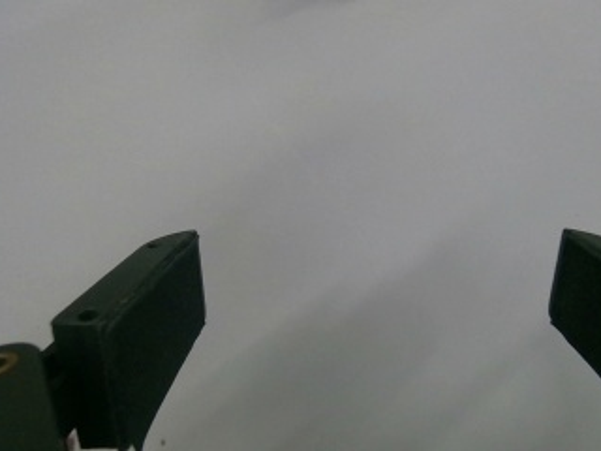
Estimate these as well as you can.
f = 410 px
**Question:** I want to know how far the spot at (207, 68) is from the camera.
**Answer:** Around 209 millimeters.

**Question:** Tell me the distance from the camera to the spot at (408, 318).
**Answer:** Around 131 millimeters.

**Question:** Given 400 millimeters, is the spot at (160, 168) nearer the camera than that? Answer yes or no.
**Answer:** Yes.

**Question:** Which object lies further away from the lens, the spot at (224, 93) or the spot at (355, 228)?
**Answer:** The spot at (224, 93).

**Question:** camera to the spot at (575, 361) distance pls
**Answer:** Around 116 millimeters.

